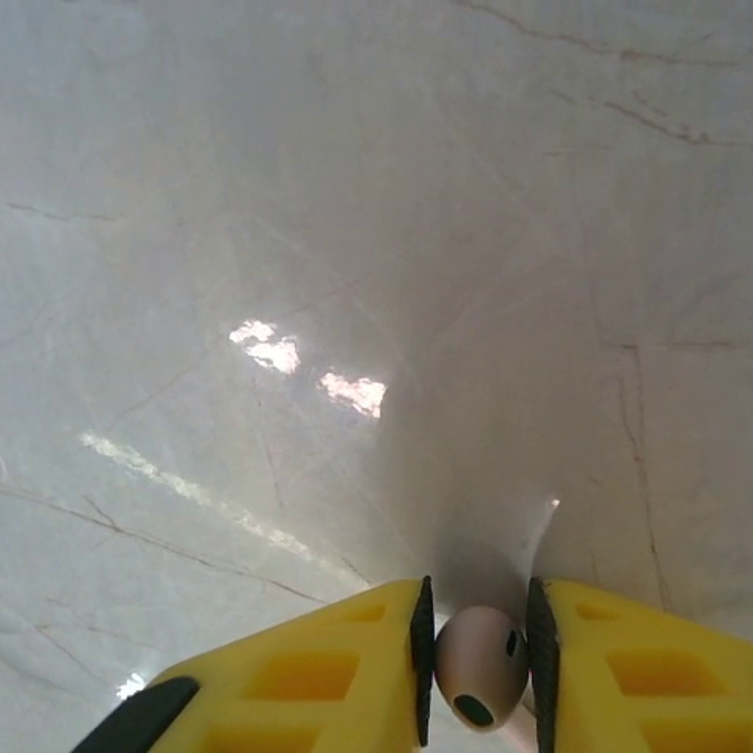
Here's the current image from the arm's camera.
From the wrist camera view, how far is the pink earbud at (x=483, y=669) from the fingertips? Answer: 1.0 cm from the fingertips.
